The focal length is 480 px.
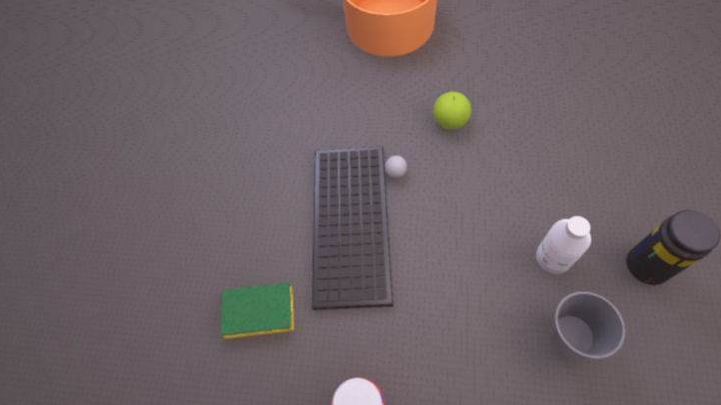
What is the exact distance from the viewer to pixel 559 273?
0.790 m

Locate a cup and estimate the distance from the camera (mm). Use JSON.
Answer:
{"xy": [587, 327], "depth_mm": 747}

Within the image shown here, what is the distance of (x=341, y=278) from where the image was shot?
79.8 centimetres

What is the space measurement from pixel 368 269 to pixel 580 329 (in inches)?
13.15

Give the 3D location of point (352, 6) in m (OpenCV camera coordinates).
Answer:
(-0.017, -0.389, 0.948)

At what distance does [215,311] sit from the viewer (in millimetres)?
801

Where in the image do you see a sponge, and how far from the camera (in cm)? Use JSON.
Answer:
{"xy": [256, 310], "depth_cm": 77.2}

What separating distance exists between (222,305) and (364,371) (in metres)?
0.248

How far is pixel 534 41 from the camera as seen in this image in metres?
1.018

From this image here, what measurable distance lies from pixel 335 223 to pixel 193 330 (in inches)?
11.38

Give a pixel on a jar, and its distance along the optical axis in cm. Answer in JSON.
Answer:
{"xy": [672, 247], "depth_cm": 66.8}

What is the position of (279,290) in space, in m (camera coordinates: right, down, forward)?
(-0.131, 0.141, 0.784)

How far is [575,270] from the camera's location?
31.17 inches

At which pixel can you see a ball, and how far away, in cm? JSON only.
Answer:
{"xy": [395, 166], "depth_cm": 85.9}

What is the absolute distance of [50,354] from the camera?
2.582ft

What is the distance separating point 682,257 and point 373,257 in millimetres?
439

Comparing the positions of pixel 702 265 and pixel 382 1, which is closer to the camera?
pixel 702 265

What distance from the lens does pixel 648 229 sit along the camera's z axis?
32.07 inches

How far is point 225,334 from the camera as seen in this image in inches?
29.83

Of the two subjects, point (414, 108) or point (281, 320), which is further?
point (414, 108)

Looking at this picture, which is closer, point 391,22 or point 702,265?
point 702,265
